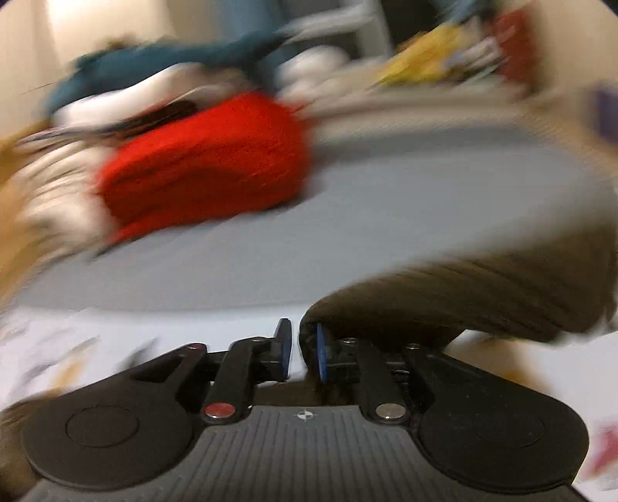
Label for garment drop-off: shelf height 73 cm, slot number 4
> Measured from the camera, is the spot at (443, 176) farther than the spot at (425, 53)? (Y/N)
N
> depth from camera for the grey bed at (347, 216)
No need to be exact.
Approximately 51 centimetres
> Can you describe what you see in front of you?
My black gripper is at the bottom of the view, with a piece of dark brown fabric at its fingertips. Beyond it is a wide grey surface that looks like a bed, with a bright red bundle and other soft items blurred in the background.
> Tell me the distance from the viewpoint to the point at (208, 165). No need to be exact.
Approximately 52 centimetres
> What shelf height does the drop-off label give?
73 cm
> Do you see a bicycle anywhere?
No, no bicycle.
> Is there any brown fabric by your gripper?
Yes, there is dark brown fabric at my gripper's fingers.
